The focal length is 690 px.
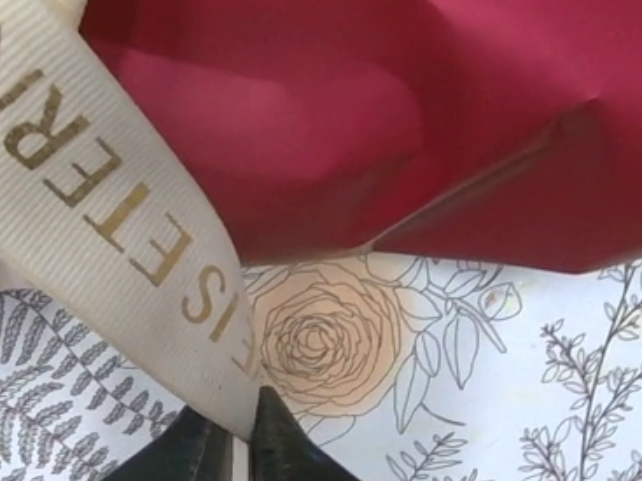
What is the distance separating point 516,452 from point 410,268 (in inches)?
2.10

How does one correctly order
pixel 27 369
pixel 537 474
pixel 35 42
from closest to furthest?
1. pixel 35 42
2. pixel 27 369
3. pixel 537 474

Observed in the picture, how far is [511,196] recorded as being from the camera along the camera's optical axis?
114mm

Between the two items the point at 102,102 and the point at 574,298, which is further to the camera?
the point at 574,298

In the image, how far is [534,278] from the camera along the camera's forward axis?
0.156 m

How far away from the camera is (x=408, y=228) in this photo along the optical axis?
125 mm

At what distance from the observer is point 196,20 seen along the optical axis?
0.285 ft

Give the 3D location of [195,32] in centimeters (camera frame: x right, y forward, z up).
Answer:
(-1.6, 8.8, 2.6)

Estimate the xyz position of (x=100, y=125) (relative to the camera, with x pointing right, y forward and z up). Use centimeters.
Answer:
(-2.6, 8.1, 1.4)

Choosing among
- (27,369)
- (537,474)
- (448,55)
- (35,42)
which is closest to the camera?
(35,42)

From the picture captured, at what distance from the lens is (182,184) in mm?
95

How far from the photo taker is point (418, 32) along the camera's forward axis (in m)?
0.092

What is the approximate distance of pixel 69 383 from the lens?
0.481ft

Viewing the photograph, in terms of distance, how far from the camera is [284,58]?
9.2 cm

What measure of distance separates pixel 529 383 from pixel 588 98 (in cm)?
8.2

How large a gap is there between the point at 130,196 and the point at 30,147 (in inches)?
0.60

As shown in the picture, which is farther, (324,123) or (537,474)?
(537,474)

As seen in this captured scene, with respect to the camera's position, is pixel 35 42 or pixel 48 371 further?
pixel 48 371

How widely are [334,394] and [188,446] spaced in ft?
0.200

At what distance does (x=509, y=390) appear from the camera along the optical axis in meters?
0.161

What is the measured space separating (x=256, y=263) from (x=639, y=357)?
9.6cm

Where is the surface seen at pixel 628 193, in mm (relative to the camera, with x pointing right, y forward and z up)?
(47, 113, 7)
